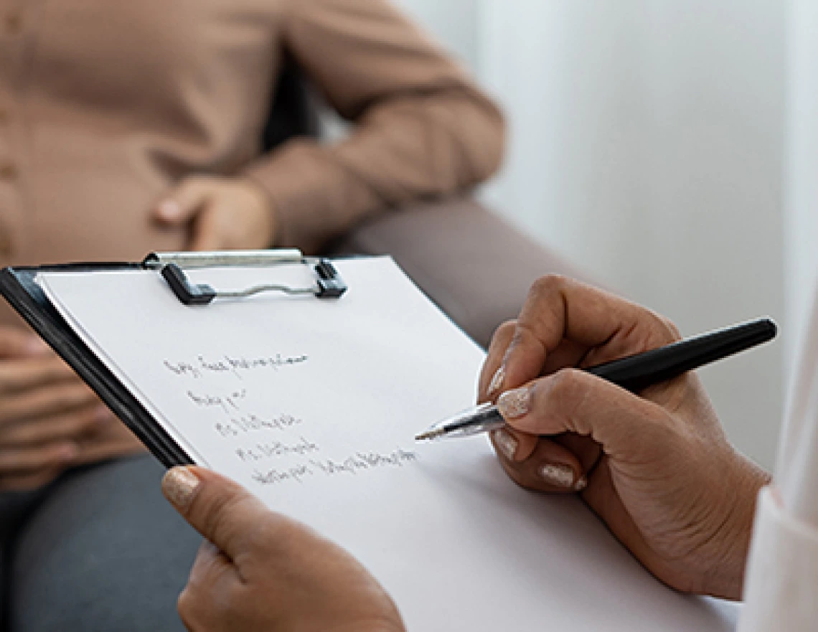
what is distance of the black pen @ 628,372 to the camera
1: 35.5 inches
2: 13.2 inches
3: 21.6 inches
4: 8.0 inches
3: 21.6 inches
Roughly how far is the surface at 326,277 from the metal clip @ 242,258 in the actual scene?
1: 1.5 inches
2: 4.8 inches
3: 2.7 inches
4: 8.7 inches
1: 1.5 inches
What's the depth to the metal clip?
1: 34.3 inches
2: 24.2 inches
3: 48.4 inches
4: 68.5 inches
2: 24.2 inches
